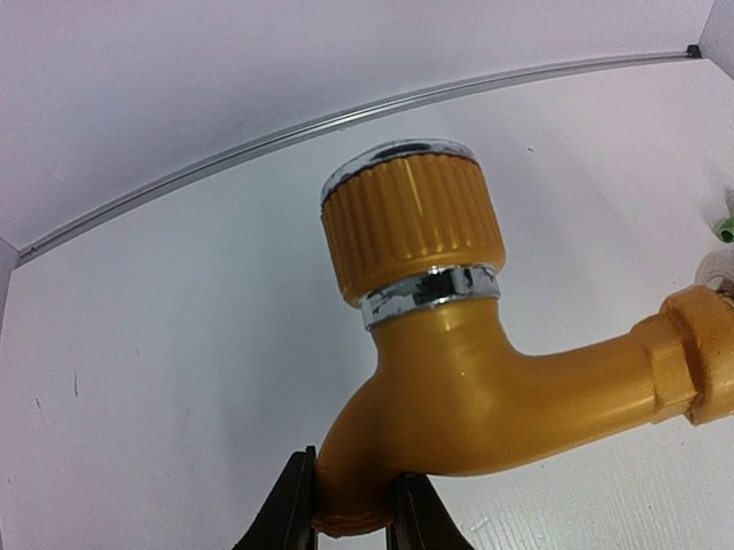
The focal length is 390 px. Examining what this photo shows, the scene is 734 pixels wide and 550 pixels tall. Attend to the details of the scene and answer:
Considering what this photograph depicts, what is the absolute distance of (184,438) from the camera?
25.7 centimetres

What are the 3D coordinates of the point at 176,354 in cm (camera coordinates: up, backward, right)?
(-7.1, -29.2, -14.9)

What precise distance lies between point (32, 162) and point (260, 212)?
11.72 inches

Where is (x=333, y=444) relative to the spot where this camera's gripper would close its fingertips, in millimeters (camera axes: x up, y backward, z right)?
(14, 16, -6)

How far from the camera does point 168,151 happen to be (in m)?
0.399

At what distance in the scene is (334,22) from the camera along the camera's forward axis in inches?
13.02

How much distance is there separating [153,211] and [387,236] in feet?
1.250

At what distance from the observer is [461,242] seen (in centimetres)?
7.1

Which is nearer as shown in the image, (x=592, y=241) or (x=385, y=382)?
(x=385, y=382)

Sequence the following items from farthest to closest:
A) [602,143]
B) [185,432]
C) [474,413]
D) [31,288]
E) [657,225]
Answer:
[31,288] → [602,143] → [657,225] → [185,432] → [474,413]

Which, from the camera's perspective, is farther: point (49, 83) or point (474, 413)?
point (49, 83)

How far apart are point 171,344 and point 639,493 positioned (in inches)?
14.84

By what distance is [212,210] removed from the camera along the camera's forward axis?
0.360 metres

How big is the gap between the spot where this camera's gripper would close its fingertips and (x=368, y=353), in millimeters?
178

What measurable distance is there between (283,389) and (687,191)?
421 millimetres

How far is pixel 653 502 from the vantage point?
7.19 inches

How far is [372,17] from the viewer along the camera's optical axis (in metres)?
0.335

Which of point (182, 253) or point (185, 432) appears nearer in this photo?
point (185, 432)

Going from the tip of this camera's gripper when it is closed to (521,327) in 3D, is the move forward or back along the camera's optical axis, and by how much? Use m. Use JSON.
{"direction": "forward", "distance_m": 0.169}

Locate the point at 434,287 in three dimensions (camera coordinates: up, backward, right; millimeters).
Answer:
(-3, -70, 14)

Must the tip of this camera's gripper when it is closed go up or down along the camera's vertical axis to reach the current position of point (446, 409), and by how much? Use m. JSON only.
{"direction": "up", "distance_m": 0.026}

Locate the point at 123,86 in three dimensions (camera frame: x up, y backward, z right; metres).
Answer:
(0.182, -0.313, -0.234)

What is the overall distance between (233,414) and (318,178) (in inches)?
8.68

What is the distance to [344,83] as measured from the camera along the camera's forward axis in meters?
0.395

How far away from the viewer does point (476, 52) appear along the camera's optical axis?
396mm

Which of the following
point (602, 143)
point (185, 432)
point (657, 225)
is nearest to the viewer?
point (185, 432)

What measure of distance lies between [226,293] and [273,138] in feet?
0.635
